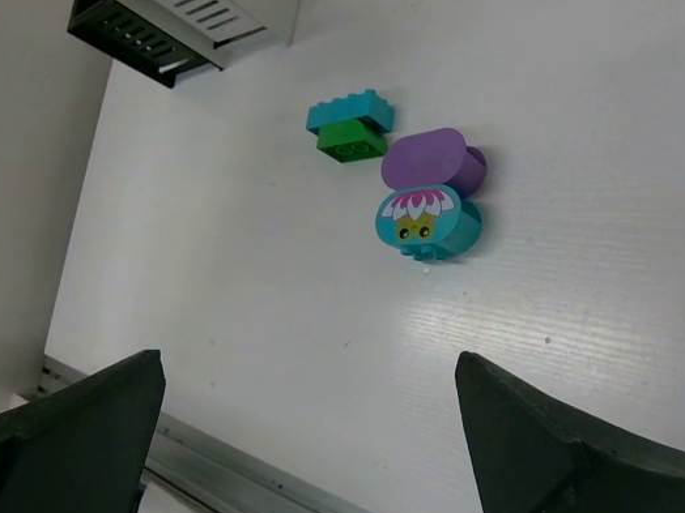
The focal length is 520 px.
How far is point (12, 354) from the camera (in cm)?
75.7
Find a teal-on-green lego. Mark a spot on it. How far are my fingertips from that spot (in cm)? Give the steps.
Where the fingertips would meet: at (307, 363), depth ≈ 14.9 cm
Teal-on-green lego: at (364, 106), depth ≈ 37.6 cm
Forward = object depth - fingertip depth = 37.6 - 14.9 = 22.7 cm
Right of the fingertips ≈ 3.2 cm
Down from the fingertips ≈ -16.0 cm
Total distance = √(forward² + right² + down²) = √(22.7² + 3.2² + (-16.0)²) = 28.0 cm
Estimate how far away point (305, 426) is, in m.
0.400
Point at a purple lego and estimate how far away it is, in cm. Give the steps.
Position in the image: (437, 157)
Edges: (385, 154), (485, 166)
Apparent size = √((485 - 385)² + (166 - 154)²) = 101 px
True size ≈ 6.7 cm
Distance = focal length · true size / apparent size = 520 · 6.7 / 101 = 34.5 cm
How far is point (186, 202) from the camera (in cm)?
56.8
